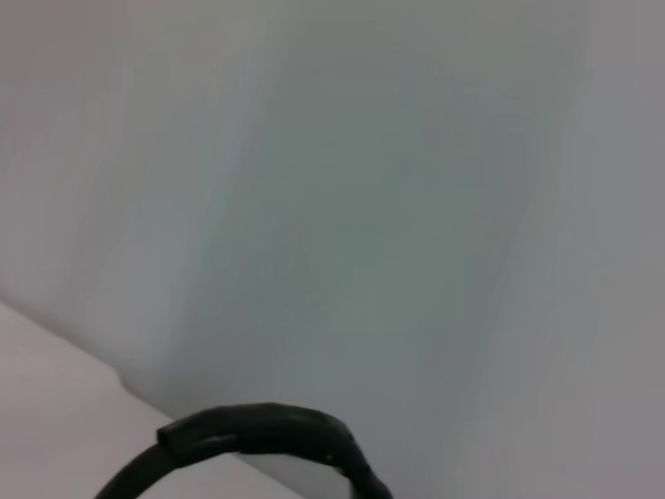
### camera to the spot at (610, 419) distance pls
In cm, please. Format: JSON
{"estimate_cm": 41.1}

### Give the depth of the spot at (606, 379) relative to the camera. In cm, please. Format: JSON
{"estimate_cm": 41.3}

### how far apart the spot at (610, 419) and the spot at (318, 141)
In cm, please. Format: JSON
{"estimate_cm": 30.2}

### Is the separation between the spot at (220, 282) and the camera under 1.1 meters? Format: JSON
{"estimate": true}

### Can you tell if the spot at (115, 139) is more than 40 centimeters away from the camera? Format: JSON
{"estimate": true}

